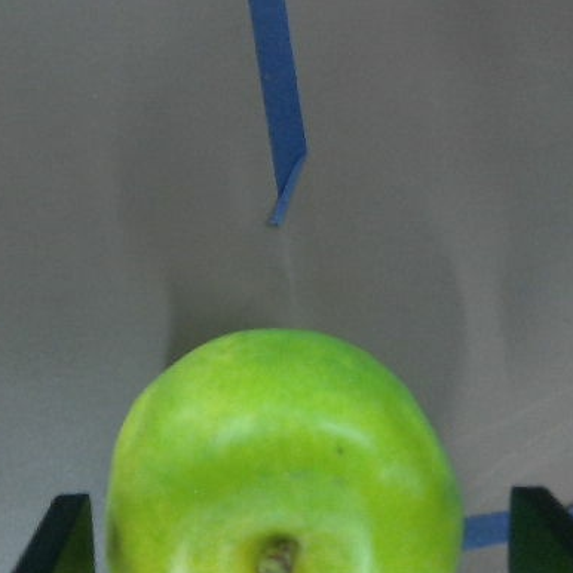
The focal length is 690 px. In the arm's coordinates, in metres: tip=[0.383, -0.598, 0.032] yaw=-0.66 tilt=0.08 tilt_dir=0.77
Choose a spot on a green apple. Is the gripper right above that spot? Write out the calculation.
Green apple: at (288, 480)
Spot straight below the gripper: (295, 505)
Error right in the image ~ -0.003 m
Error up in the image ~ 0.014 m
Image right, in the arm's axes = (cos(yaw), sin(yaw)) = (cos(-0.66), sin(-0.66)) = (0.790, -0.613)
Image up, in the arm's axes = (-sin(yaw), cos(yaw)) = (0.613, 0.790)
Move = error right * image right + error up * image up = -0.003 * (0.790, -0.613) + 0.014 * (0.613, 0.790) = (0.006, 0.013) m
Target = tip + move = (0.383, -0.598) + (0.006, 0.013) = (0.389, -0.585) m
Length of the move = sqrt(0.006**2 + 0.013**2) = 0.014 m
Lined up (within 0.02 m)? 0.014 < 0.02, so yes
